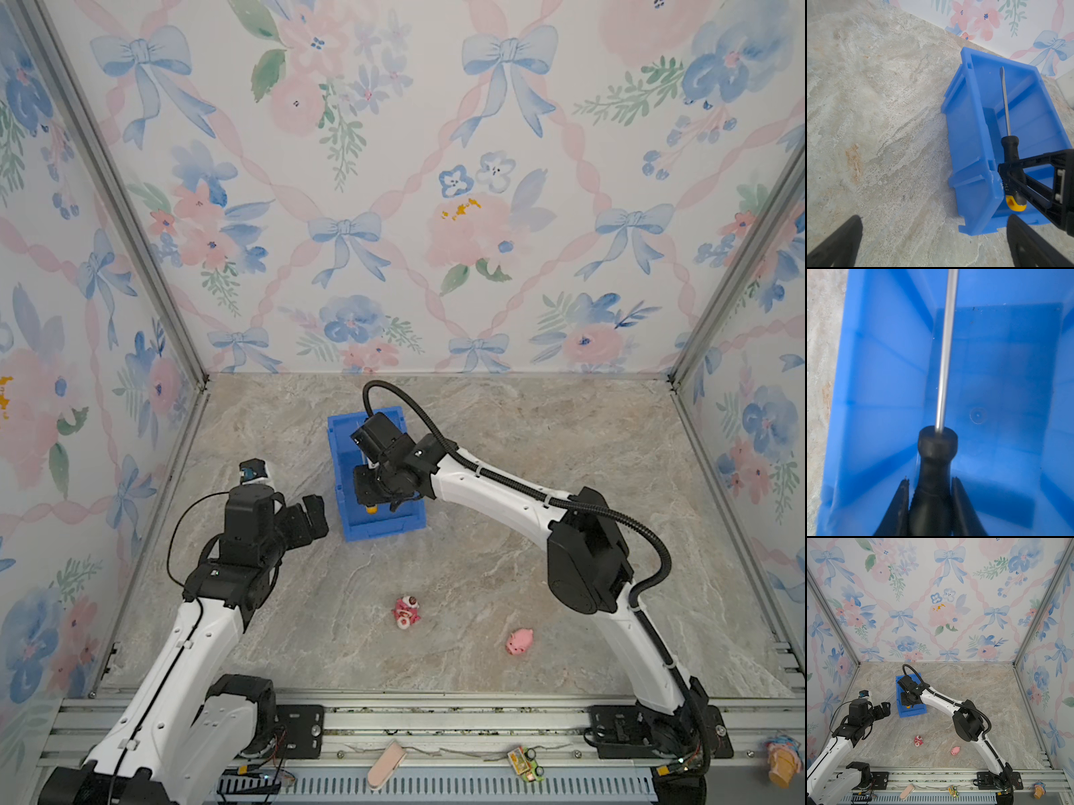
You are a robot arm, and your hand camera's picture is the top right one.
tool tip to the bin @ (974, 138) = 12 cm.
